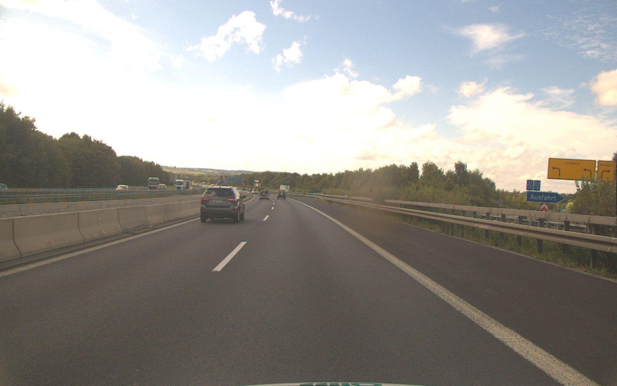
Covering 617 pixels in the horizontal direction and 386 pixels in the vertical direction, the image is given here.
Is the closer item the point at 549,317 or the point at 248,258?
the point at 549,317

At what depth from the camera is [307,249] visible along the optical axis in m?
14.0

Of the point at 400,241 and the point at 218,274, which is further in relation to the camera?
the point at 400,241

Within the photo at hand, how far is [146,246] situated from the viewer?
47.2 feet

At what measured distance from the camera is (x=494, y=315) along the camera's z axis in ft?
22.1

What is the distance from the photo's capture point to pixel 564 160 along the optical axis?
64.8 meters

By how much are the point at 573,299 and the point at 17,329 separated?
7.47 meters

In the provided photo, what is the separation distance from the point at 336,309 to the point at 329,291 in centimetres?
133

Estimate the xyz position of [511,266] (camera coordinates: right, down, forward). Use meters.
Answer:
(4.34, 1.59, 11.38)

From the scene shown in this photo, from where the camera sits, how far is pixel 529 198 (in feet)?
154

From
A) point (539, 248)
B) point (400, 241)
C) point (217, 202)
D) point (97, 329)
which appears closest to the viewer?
point (97, 329)

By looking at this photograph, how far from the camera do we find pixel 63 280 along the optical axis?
8.88m

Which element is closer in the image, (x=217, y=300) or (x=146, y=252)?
(x=217, y=300)

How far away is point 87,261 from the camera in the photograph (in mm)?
11100

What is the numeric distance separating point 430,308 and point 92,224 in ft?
40.2

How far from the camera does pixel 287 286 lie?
8.58m

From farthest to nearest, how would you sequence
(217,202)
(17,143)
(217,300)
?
(17,143), (217,202), (217,300)

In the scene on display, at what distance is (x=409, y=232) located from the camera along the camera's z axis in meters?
20.8

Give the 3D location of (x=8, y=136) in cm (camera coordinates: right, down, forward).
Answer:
(-4500, -748, 7659)

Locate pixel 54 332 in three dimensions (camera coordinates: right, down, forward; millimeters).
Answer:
(-2813, 1476, 5635)

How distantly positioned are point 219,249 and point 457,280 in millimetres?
6781

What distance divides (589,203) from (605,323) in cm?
706

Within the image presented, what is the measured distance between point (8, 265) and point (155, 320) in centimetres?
623
